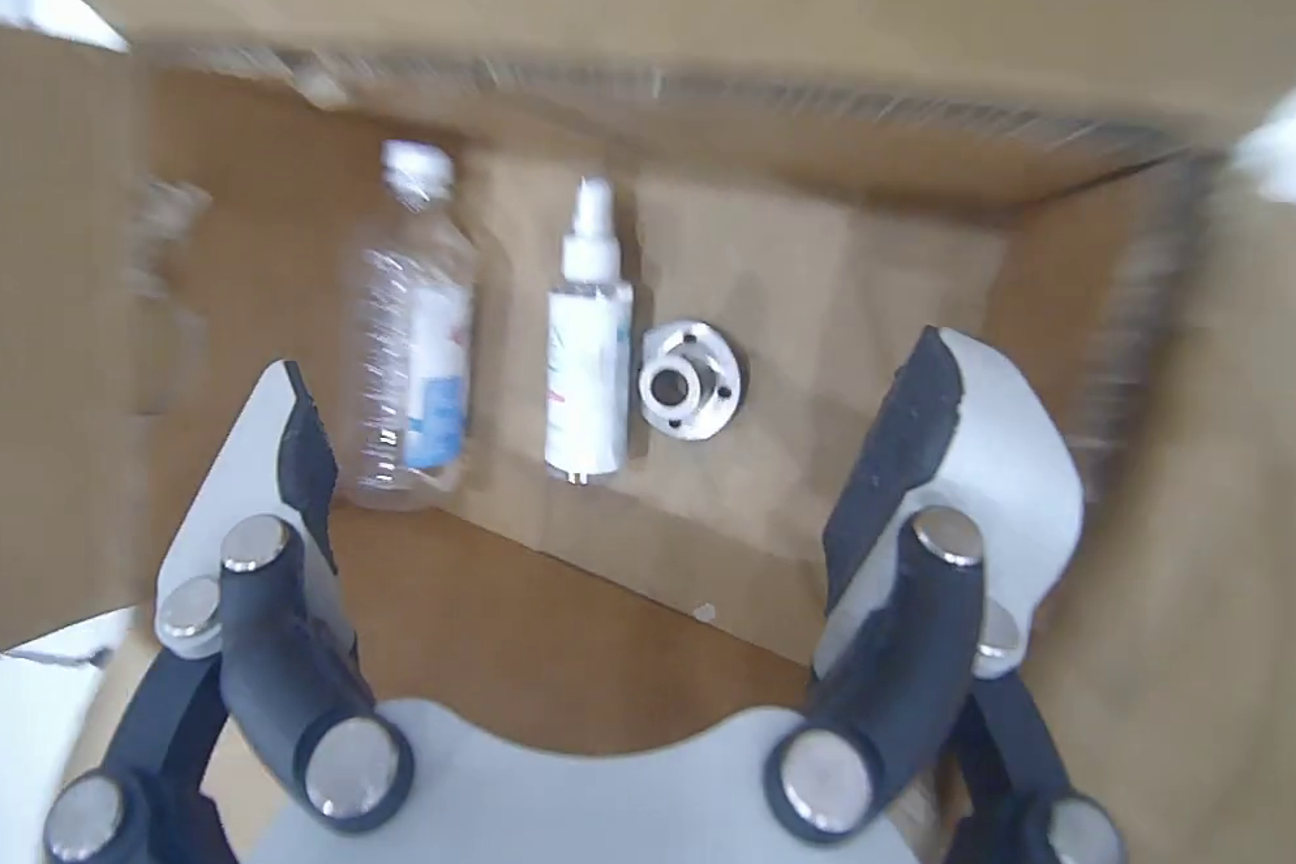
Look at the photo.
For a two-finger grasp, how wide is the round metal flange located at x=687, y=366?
Something like 0.047 meters.
